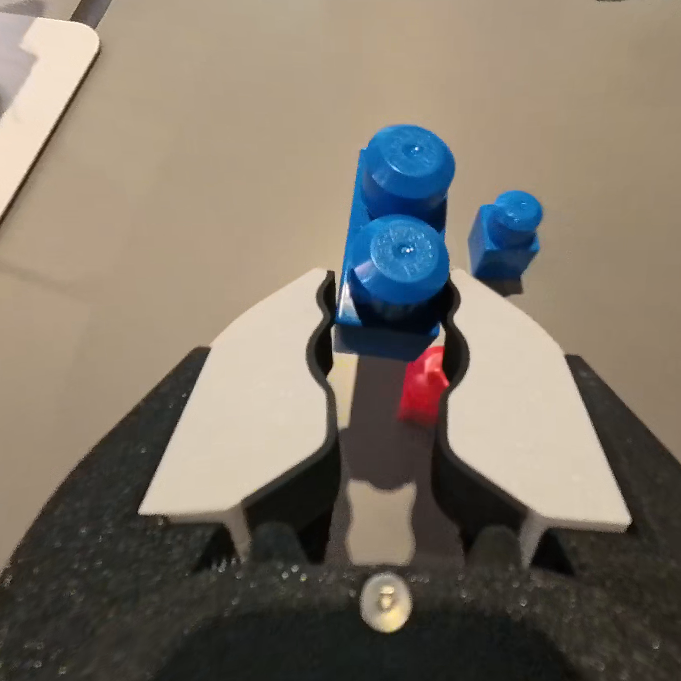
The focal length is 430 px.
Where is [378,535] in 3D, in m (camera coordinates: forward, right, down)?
(0.226, 0.023, 0.098)

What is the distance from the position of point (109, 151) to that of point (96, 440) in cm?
20.0

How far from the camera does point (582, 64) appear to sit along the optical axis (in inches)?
12.28

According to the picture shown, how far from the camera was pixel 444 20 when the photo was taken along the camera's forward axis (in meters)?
0.337

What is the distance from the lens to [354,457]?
0.238 m

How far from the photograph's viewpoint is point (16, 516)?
0.807 feet

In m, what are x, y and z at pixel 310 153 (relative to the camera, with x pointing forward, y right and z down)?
(0.304, -0.018, -0.136)

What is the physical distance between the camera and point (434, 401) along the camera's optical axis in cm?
19.9

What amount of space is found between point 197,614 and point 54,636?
1.7 centimetres

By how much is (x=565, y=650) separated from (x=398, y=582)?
0.062 feet

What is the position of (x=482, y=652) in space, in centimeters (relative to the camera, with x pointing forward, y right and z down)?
(4.7, 1.6, 3.3)

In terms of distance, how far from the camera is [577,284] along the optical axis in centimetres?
25.6

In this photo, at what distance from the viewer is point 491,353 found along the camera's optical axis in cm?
9.0

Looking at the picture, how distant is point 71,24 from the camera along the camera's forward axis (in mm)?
356

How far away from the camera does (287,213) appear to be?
28.9cm
